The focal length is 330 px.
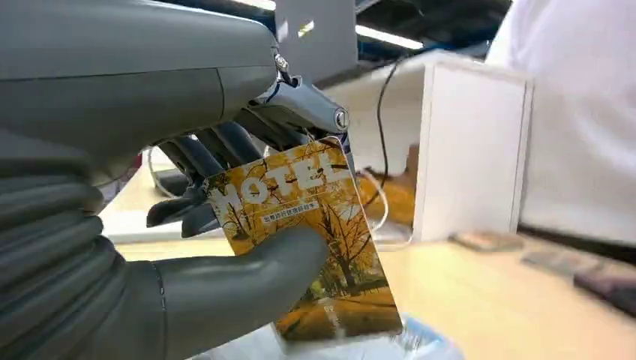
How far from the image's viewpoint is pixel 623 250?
404mm

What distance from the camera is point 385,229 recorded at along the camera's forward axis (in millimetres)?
484

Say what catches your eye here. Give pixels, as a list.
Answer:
- yellow card [346,247]
